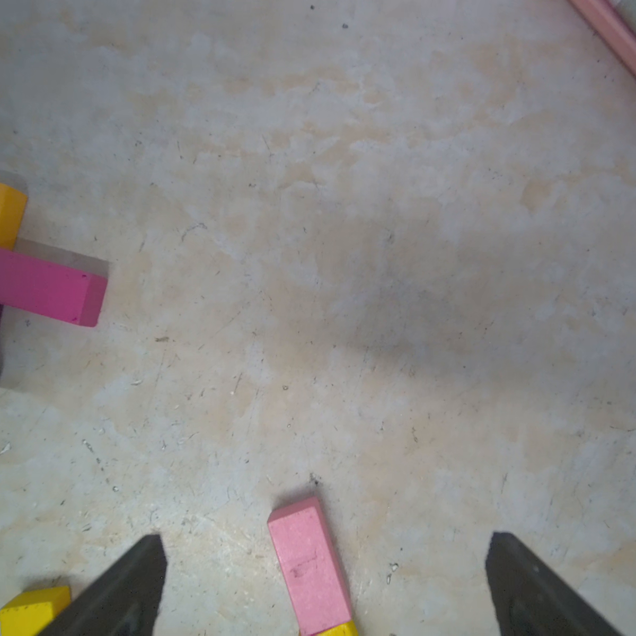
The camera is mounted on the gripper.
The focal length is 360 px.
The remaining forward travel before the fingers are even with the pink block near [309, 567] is 5 cm.
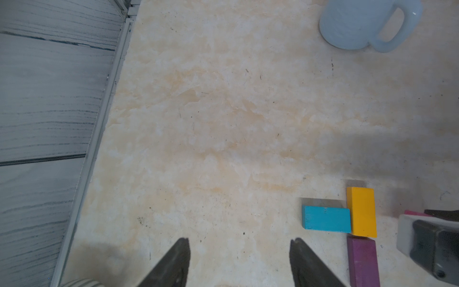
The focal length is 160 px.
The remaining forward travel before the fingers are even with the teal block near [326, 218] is 9 cm.
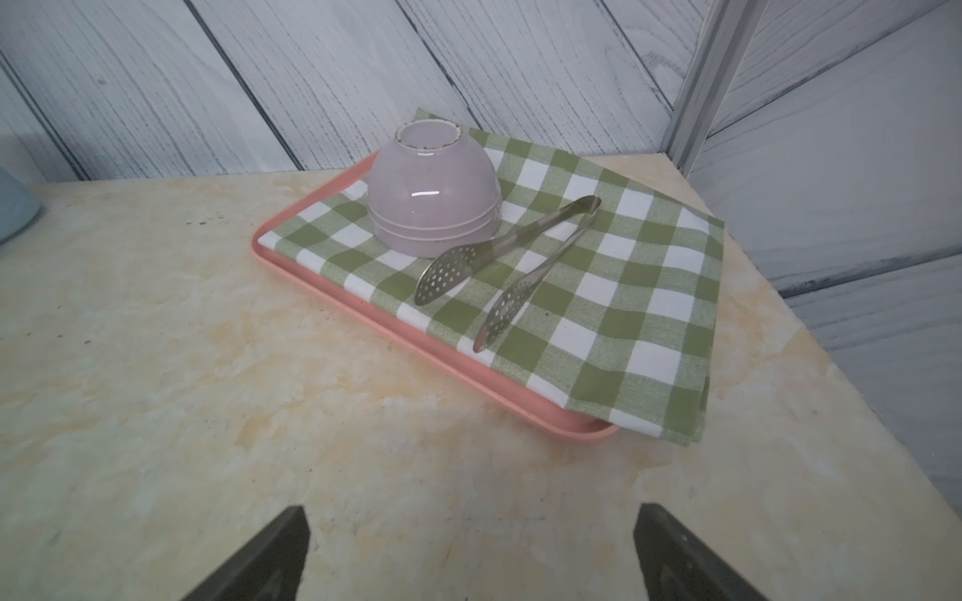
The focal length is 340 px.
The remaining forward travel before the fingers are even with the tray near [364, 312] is 14 cm.
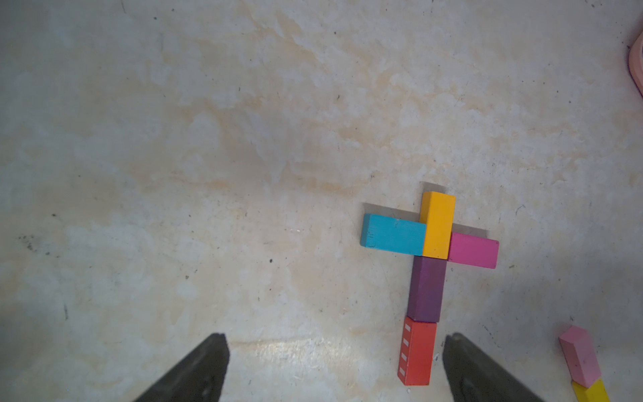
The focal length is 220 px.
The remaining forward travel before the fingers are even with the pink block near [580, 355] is 10 cm.
